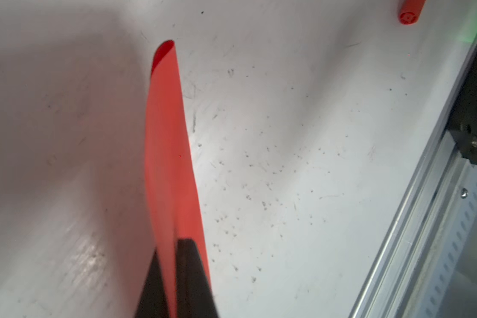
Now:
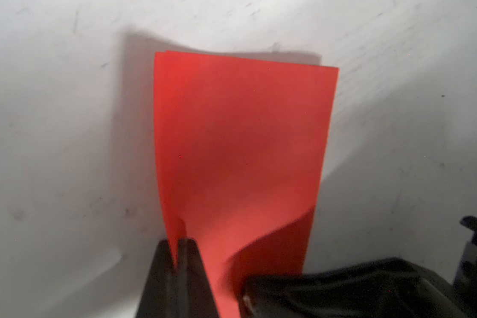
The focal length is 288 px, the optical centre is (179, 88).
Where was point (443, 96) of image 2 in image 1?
[205, 11]
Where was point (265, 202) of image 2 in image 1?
[49, 178]
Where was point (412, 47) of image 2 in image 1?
out of view
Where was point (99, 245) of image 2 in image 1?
out of view
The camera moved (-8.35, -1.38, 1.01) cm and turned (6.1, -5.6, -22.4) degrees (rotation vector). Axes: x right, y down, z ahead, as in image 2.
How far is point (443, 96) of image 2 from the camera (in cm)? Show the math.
Match in image 1: (205, 11)
Lens distortion: small
With the camera's turn undone = (205, 11) rotated by (-6.1, 5.6, 22.4) degrees = (254, 62)
Disparity in x = 254 - 443 = -189 px
Pixels from centre = 254 - 179 = 75 px
Depth = (focal length · move right - pixels from centre · move ahead) / disparity = (288 · (-8.35) - 75 · 1.01) / (-189) = (-2404.8 - 75.75) / (-189) = -2480.55 / (-189) = 13.1 cm
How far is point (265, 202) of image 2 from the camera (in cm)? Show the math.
Match in image 1: (49, 178)
Lens distortion: small, but non-square pixels can throw off triangulation
Depth by eye ≈ 10.6 cm
